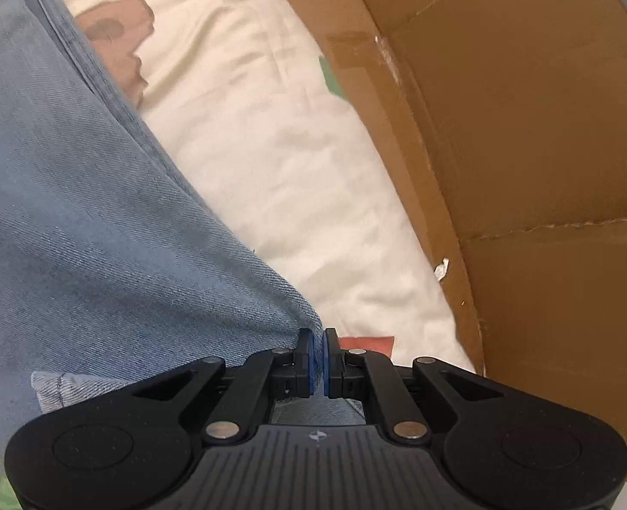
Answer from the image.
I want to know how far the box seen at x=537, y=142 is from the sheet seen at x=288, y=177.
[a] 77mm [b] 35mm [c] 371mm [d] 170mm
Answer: [d] 170mm
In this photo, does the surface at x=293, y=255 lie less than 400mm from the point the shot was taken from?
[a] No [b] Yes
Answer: [b] Yes
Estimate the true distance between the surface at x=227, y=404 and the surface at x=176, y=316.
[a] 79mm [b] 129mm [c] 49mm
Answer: [a] 79mm
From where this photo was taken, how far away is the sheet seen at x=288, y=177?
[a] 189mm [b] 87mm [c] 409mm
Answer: [a] 189mm
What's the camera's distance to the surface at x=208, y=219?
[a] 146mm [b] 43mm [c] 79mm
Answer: [a] 146mm
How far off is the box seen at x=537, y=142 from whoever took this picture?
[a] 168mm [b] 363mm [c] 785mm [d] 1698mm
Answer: [a] 168mm
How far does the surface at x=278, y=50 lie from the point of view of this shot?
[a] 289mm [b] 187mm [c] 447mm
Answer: [b] 187mm
